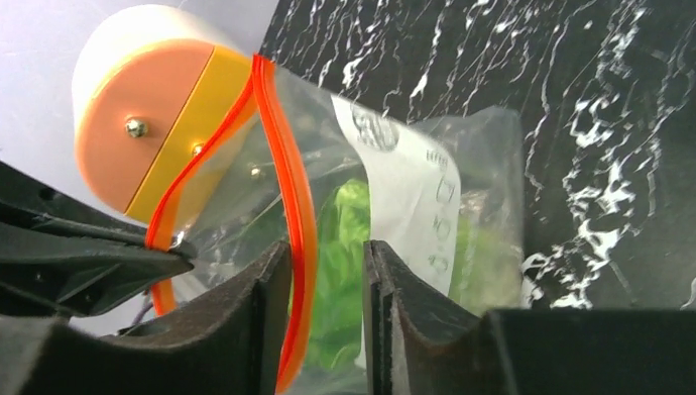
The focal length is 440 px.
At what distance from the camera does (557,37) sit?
384 millimetres

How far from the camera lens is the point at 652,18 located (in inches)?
13.15

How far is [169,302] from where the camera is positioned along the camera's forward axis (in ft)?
0.825

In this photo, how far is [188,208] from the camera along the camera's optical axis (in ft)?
0.758

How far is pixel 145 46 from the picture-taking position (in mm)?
426

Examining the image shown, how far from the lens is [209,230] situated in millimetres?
239

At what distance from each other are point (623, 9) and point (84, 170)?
52.3 centimetres

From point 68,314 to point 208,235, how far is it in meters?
0.097

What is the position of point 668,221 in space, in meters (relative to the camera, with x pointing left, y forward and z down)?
(-0.217, 0.293, 0.016)

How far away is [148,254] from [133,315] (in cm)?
63.3

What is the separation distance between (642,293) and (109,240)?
333 millimetres

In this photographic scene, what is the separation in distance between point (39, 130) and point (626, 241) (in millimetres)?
732

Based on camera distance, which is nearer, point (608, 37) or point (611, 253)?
point (611, 253)

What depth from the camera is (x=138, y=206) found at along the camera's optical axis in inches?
19.54

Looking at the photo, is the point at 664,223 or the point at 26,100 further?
the point at 26,100

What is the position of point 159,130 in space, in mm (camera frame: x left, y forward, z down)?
(199, 463, -71)

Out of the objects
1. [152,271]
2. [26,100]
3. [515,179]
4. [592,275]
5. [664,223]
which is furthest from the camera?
[26,100]

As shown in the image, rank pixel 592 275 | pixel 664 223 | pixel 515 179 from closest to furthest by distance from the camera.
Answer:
pixel 664 223 < pixel 592 275 < pixel 515 179

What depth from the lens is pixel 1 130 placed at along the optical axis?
601 mm

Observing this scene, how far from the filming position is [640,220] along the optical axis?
0.304m

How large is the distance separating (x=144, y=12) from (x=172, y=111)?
0.504 ft

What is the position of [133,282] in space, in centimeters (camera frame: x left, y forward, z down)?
(12.4, 25.1, 4.9)

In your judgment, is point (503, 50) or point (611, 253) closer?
point (611, 253)
